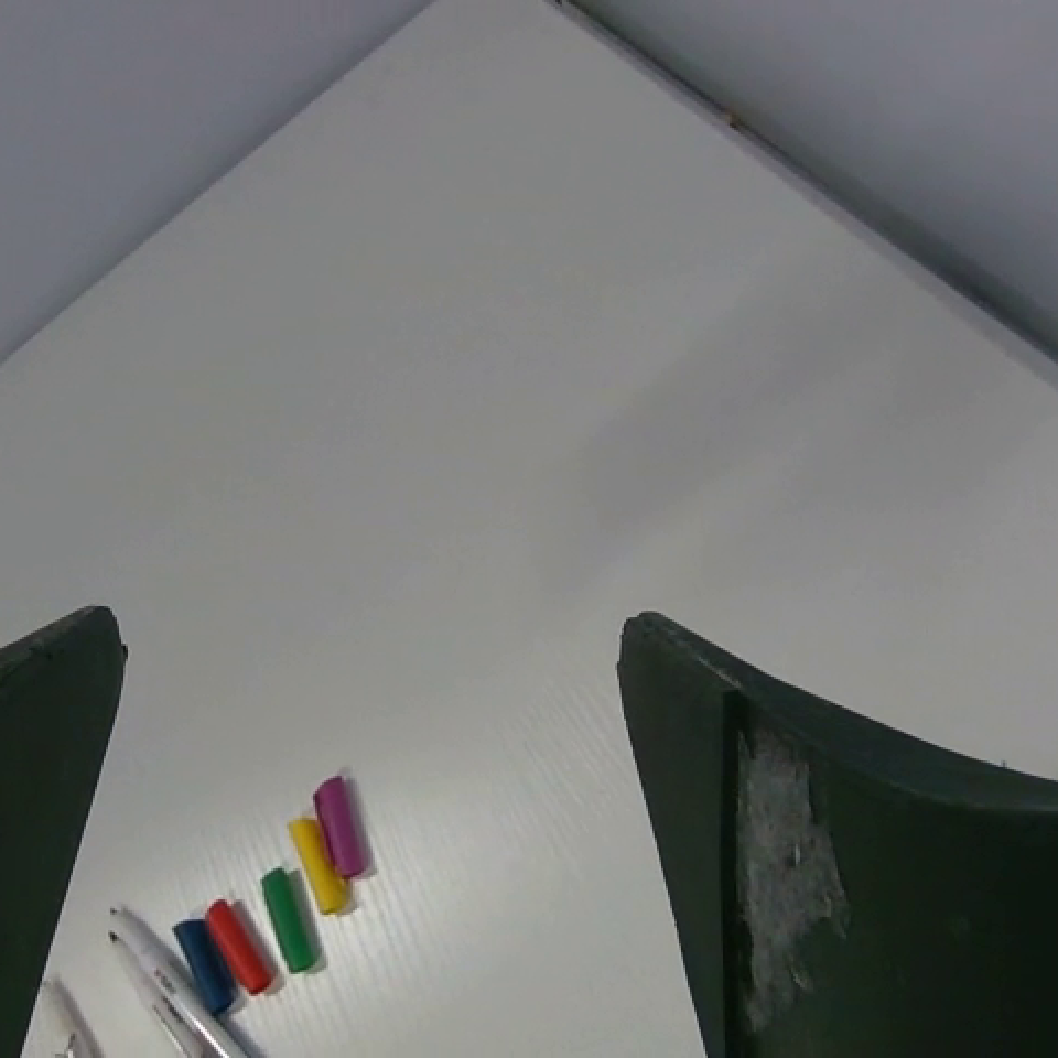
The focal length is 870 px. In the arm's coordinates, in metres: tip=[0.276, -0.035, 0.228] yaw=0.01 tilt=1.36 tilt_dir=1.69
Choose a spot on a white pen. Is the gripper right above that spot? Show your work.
White pen: pixel (157, 979)
Where the gripper would land: (661, 796)
Offset right in the picture: about -0.228 m
Offset up in the picture: about -0.067 m
Picture right, in the arm's axes = (cos(yaw), sin(yaw)) = (cos(0.01), sin(0.01)) = (1.000, 0.010)
Picture up, in the arm's axes = (-sin(yaw), cos(yaw)) = (-0.010, 1.000)
Move = offset right * picture right + offset up * picture up = -0.228 * (1.000, 0.010) + (-0.067) * (-0.010, 1.000) = (-0.227, -0.069) m
Target = tip + move = (0.276, -0.035) + (-0.227, -0.069) = (0.049, -0.104) m
Distance to move = sqrt((-0.227)^2 + (-0.069)^2) = 0.237 m
Lined up (within 0.02 m)? 0.237 >= 0.02, so no
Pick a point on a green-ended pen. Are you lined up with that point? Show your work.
Green-ended pen: pixel (281, 898)
Where the gripper would land: (661, 796)
Offset right in the picture: about -0.164 m
Offset up in the picture: about -0.033 m
Picture right, in the arm's axes = (cos(yaw), sin(yaw)) = (cos(0.01), sin(0.01)) = (1.000, 0.010)
Picture up, in the arm's axes = (-sin(yaw), cos(yaw)) = (-0.010, 1.000)
Move = offset right * picture right + offset up * picture up = -0.164 * (1.000, 0.010) + (-0.033) * (-0.010, 1.000) = (-0.164, -0.035) m
Target = tip + move = (0.276, -0.035) + (-0.164, -0.035) = (0.112, -0.070) m
Distance to move = sqrt((-0.164)^2 + (-0.035)^2) = 0.168 m
Lined up (within 0.02 m)? 0.168 >= 0.02, so no
